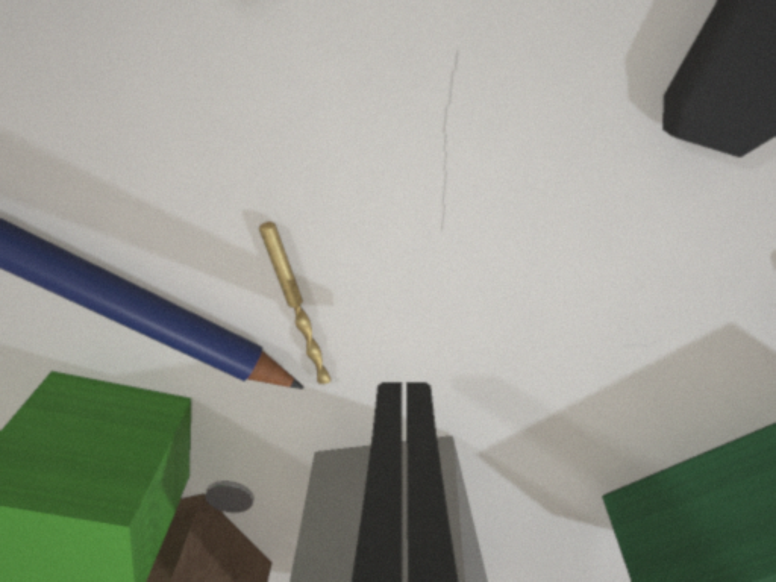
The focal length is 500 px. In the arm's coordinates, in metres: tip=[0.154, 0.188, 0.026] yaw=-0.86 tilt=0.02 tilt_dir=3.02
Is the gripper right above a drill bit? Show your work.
Drill bit: pixel (293, 294)
Where the gripper would land: (405, 338)
Gap right in the image ≈ -0.029 m
Gap up in the image ≈ 0.018 m
Image right, in the arm's axes = (cos(yaw), sin(yaw)) = (cos(-0.86), sin(-0.86)) = (0.652, -0.758)
Image up, in the arm's axes = (-sin(yaw), cos(yaw)) = (0.758, 0.652)
Move = gap right × image right + gap up × image up = -0.029 × (0.652, -0.758) + 0.018 × (0.758, 0.652) = (-0.005, 0.034) m
Target = tip + move = (0.154, 0.188) + (-0.005, 0.034) = (0.149, 0.222) m
Distance to move = √((-0.005)² + 0.034²) = 0.034 m
Lined up (within 0.02 m)? 0.034 ≥ 0.02, so no
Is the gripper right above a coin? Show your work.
Coin: pixel (229, 496)
Where the gripper would land: (405, 338)
Gap right in the image ≈ -0.066 m
Gap up in the image ≈ -0.075 m
Image right, in the arm's axes = (cos(yaw), sin(yaw)) = (cos(-0.86), sin(-0.86)) = (0.652, -0.758)
Image up, in the arm's axes = (-sin(yaw), cos(yaw)) = (0.758, 0.652)
Move = gap right × image right + gap up × image up = -0.066 × (0.652, -0.758) + (-0.075) × (0.758, 0.652) = (-0.100, 0.001) m
Target = tip + move = (0.154, 0.188) + (-0.100, 0.001) = (0.054, 0.189) m
Distance to move = √((-0.100)² + 0.001²) = 0.100 m
Lined up (within 0.02 m)? 0.100 ≥ 0.02, so no
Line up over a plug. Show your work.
Plug: pixel (726, 81)
Where the gripper would land: (405, 338)
Gap right in the image ≈ 0.060 m
Gap up in the image ≈ 0.070 m
Image right, in the arm's axes = (cos(yaw), sin(yaw)) = (cos(-0.86), sin(-0.86)) = (0.652, -0.758)
Image up, in the arm's axes = (-sin(yaw), cos(yaw)) = (0.758, 0.652)
Move = gap right × image right + gap up × image up = 0.060 × (0.652, -0.758) + 0.070 × (0.758, 0.652) = (0.092, 0.000) m
Target = tip + move = (0.154, 0.188) + (0.092, 0.000) = (0.246, 0.188) m
Distance to move = √(0.092² + 0.000²) = 0.092 m
Lined up before moving (within 0.02 m)? 0.092 ≥ 0.02, so no
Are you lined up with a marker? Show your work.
Marker: pixel (135, 306)
Where the gripper would land: (405, 338)
Gap right in the image ≈ -0.069 m
Gap up in the image ≈ 0.018 m
Image right, in the arm's axes = (cos(yaw), sin(yaw)) = (cos(-0.86), sin(-0.86)) = (0.652, -0.758)
Image up, in the arm's axes = (-sin(yaw), cos(yaw)) = (0.758, 0.652)
Move = gap right × image right + gap up × image up = -0.069 × (0.652, -0.758) + 0.018 × (0.758, 0.652) = (-0.031, 0.064) m
Target = tip + move = (0.154, 0.188) + (-0.031, 0.064) = (0.123, 0.252) m
Distance to move = √((-0.031)² + 0.064²) = 0.071 m
Lined up (within 0.02 m)? 0.071 ≥ 0.02, so no
